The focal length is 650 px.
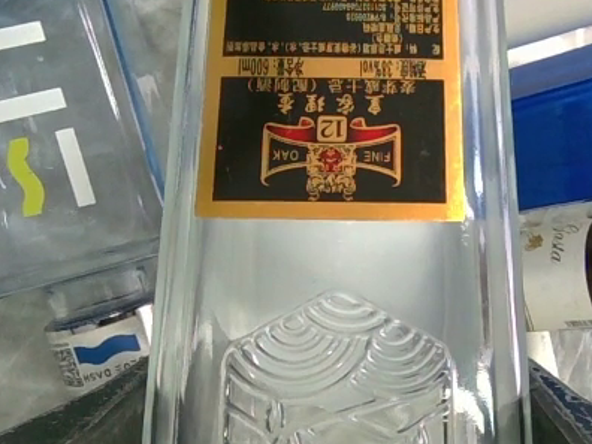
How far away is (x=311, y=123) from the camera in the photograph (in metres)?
0.115

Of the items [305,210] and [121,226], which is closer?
[305,210]

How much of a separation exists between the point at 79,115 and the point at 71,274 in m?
0.039

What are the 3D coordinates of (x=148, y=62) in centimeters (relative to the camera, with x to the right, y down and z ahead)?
(-6.5, -7.1, 30.8)

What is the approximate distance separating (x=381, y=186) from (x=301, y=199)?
0.014 m

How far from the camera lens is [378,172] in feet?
0.365

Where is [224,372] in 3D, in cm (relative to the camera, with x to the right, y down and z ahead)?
(-1.1, 2.5, 10.5)

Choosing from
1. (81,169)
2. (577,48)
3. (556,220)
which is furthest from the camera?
(556,220)

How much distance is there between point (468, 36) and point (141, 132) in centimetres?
8.7

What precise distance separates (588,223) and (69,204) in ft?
1.139

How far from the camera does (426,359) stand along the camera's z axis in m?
0.103

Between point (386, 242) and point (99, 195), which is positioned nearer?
point (386, 242)

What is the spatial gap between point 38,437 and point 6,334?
0.547 ft

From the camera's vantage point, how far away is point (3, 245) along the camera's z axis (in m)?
0.165

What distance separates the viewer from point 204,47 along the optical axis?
0.399ft

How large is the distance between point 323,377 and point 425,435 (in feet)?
0.062

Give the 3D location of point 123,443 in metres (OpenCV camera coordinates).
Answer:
(-0.025, 0.033, 0.096)

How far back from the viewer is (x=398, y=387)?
10.2 centimetres

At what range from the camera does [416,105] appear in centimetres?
11.4

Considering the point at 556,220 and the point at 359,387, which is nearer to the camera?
the point at 359,387

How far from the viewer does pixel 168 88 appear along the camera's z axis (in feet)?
1.027

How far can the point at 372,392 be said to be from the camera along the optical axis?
0.102m

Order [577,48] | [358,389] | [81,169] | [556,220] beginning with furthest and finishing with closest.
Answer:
[556,220], [577,48], [81,169], [358,389]
